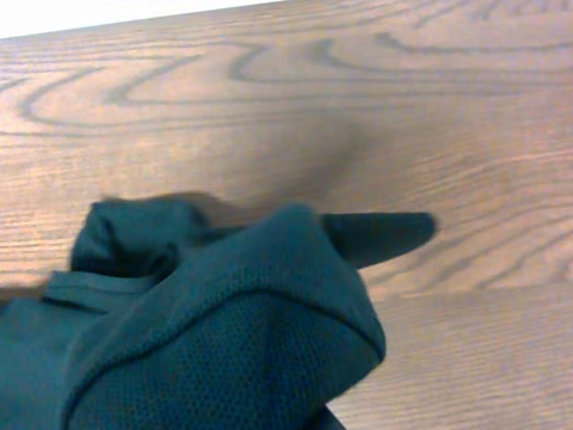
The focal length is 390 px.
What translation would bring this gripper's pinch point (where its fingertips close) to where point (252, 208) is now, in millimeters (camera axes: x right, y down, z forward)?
(-25, -41, 285)

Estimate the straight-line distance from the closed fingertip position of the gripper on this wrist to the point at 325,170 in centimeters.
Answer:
31.2

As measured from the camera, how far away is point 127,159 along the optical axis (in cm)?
39.1

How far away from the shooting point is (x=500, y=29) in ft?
1.460

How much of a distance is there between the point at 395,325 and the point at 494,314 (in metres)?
0.087

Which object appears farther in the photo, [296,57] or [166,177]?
[296,57]

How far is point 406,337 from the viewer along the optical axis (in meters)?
0.350

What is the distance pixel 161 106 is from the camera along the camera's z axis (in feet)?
1.342

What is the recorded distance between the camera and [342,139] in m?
0.403

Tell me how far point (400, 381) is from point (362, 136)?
232mm

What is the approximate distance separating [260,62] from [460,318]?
0.324m

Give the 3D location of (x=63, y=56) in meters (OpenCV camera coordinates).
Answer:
(-0.259, -0.185, 0.425)

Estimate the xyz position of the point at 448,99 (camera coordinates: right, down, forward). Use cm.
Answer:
(16.7, -12.0, 41.9)

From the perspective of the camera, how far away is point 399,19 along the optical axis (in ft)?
1.465

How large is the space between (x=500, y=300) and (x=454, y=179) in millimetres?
118

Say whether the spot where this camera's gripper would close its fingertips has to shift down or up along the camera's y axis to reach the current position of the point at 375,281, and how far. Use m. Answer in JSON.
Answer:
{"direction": "down", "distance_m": 0.026}

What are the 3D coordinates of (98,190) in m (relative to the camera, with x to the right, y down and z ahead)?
(-0.193, -0.025, 0.381)

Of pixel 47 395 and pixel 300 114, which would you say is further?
pixel 300 114

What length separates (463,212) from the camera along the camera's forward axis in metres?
0.384

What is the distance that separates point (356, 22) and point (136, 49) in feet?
0.829

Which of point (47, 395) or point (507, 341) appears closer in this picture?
point (47, 395)

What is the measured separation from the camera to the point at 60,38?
431 mm

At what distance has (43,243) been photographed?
364 millimetres

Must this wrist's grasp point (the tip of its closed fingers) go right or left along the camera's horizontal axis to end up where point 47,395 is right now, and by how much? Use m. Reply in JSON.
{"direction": "left", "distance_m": 0.182}

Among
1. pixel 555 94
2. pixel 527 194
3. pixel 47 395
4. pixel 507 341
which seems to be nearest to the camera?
pixel 47 395

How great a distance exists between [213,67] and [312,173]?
0.546ft

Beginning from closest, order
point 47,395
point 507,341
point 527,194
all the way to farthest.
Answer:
point 47,395 → point 507,341 → point 527,194
